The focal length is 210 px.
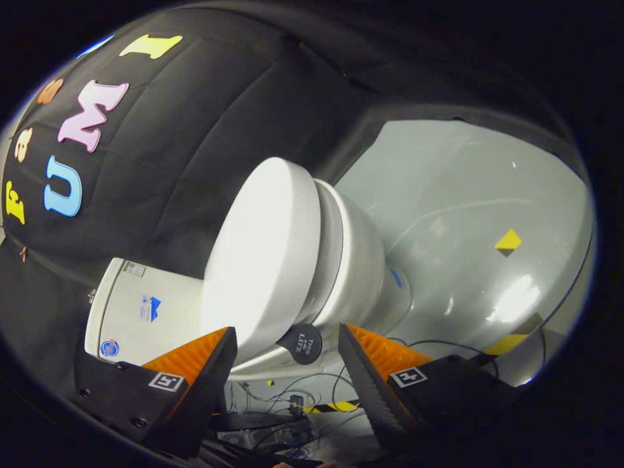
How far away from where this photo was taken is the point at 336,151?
905 millimetres

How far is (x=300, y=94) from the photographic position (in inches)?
26.36

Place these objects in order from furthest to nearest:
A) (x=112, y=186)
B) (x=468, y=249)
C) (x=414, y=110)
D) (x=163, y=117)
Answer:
1. (x=414, y=110)
2. (x=112, y=186)
3. (x=163, y=117)
4. (x=468, y=249)

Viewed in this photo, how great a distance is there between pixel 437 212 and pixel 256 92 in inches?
30.50

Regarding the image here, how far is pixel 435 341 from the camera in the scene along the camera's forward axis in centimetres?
41.3

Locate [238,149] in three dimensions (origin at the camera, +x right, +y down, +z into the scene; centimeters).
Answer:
(-27.2, -37.7, 72.8)

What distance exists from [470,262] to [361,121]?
0.815m

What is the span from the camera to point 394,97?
28.04 inches

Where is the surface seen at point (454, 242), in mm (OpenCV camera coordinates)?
(388, 20, 486)

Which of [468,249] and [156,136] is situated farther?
[156,136]

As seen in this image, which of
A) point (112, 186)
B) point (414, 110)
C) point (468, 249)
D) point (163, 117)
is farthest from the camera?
point (414, 110)

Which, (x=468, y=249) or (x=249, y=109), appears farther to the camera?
(x=249, y=109)

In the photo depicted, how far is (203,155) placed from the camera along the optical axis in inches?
26.87

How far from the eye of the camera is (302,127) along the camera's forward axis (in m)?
0.767

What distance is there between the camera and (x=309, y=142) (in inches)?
32.56

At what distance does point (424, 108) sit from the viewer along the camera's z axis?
0.659 meters

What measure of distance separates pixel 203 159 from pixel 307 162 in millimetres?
437

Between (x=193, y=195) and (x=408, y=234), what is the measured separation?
2.675 feet

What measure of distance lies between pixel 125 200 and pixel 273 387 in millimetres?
1134

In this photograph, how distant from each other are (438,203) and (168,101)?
3.251 feet

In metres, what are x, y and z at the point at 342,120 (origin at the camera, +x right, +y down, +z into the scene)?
(0.151, -0.575, 0.814)

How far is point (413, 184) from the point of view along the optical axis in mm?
650

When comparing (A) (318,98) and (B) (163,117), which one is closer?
(B) (163,117)
